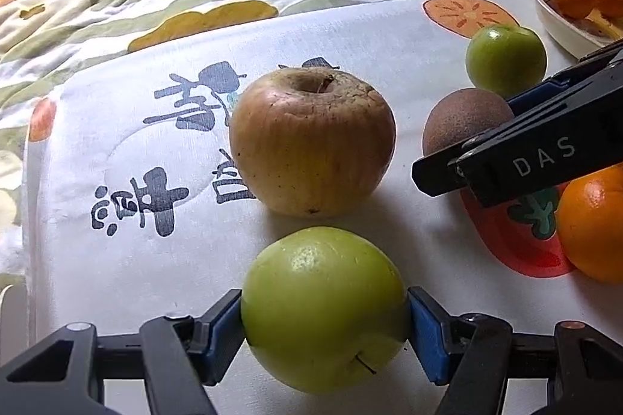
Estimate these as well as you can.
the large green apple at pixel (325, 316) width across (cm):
4.8
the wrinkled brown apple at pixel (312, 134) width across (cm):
6.9
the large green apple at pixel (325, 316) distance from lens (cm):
11.6
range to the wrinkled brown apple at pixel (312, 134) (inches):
6.8
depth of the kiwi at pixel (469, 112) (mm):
205
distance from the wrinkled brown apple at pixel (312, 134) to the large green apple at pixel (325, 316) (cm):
7.9
